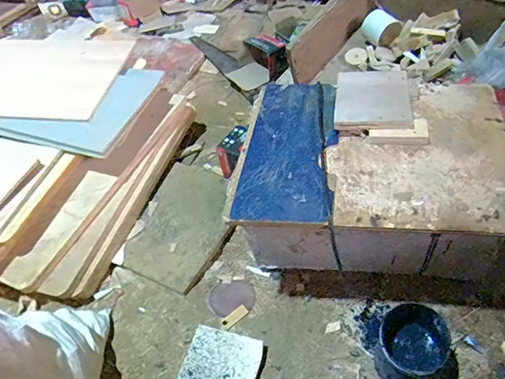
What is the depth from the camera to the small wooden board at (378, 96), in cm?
69.4
